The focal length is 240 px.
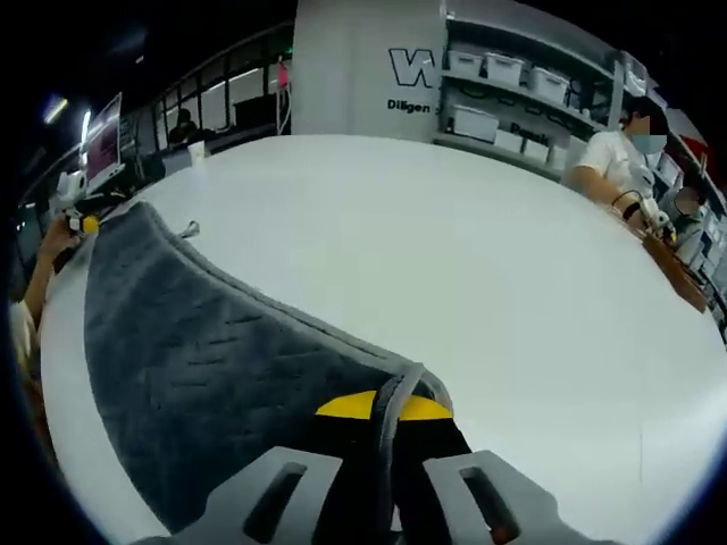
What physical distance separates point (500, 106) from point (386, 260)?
2.533 metres

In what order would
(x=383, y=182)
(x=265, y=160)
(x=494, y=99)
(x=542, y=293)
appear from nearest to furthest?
(x=542, y=293), (x=383, y=182), (x=265, y=160), (x=494, y=99)

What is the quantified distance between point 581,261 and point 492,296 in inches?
8.33

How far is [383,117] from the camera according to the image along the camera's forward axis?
6.970 feet

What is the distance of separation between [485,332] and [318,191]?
311 millimetres

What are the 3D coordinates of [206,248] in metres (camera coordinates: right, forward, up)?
(-0.199, 0.230, 0.041)

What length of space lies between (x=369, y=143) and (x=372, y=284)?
700 millimetres

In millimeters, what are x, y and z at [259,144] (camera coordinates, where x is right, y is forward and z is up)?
(-485, 799, 577)

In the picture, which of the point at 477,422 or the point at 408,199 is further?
the point at 408,199

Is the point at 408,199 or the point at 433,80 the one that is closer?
the point at 408,199

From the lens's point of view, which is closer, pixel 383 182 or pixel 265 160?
pixel 383 182

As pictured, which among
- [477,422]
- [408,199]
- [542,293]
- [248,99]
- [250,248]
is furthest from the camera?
[248,99]

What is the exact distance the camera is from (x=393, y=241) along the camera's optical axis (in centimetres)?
24.8

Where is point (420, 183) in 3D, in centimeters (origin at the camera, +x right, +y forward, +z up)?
(8.2, 40.3, 17.9)

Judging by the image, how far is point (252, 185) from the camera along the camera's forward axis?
1.258 ft

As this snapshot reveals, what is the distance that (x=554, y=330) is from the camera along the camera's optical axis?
0.537 feet

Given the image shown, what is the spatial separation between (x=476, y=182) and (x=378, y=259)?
37.2 centimetres

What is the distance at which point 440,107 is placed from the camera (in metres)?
1.857

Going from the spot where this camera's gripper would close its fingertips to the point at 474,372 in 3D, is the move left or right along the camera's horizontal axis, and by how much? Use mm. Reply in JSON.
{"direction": "right", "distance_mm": 53}

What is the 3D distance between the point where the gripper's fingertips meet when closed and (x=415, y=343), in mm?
35

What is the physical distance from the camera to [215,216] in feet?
0.953

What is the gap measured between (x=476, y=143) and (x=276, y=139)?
5.098 feet

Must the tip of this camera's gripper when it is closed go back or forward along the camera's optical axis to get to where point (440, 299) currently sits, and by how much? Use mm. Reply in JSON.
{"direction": "forward", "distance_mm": 60}

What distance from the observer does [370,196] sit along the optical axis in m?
0.338

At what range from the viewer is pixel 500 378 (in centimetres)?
13.4

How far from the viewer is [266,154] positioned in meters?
0.605

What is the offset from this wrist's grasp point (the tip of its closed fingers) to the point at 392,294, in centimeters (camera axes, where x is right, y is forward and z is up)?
(0.2, 6.2, 4.6)
